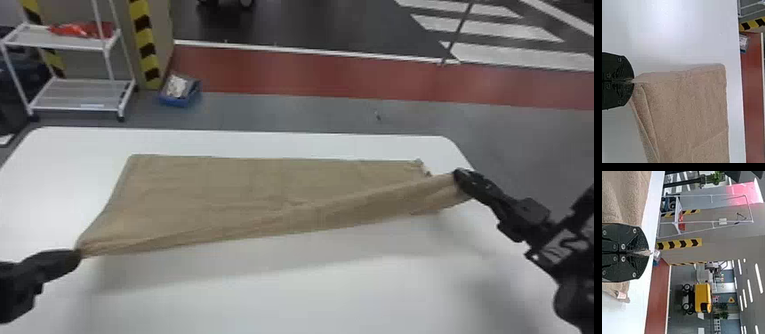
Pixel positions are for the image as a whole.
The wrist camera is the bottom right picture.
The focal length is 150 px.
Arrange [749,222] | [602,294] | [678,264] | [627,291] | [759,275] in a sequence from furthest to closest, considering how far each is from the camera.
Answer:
[759,275] → [678,264] → [749,222] → [627,291] → [602,294]

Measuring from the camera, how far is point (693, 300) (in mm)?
4009

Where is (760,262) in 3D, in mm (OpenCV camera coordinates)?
(3089, 423, 5607)

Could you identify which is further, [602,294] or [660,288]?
[660,288]

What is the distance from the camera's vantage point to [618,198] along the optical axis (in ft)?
1.220

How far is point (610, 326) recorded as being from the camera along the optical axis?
322mm

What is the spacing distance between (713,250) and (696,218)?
630 millimetres

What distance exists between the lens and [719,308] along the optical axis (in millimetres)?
13602

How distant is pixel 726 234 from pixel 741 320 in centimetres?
1219.8

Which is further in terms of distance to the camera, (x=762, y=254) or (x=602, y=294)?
(x=762, y=254)

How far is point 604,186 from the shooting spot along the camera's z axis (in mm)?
319

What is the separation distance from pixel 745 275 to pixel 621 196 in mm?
9537

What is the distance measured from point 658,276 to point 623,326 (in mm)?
2257

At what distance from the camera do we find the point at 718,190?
106.08 inches

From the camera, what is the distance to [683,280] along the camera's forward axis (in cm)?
430.7

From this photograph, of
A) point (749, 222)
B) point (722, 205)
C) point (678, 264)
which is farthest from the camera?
point (678, 264)

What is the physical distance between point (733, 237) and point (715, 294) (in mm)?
12716

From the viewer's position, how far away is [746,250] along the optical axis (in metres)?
2.454

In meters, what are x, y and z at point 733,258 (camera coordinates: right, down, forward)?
(0.956, 0.110, 2.733)

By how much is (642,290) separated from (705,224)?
2094 millimetres

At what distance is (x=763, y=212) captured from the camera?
2.226 meters

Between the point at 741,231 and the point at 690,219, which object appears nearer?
the point at 741,231

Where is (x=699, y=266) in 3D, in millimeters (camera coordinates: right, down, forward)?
(791, 674, 7119)
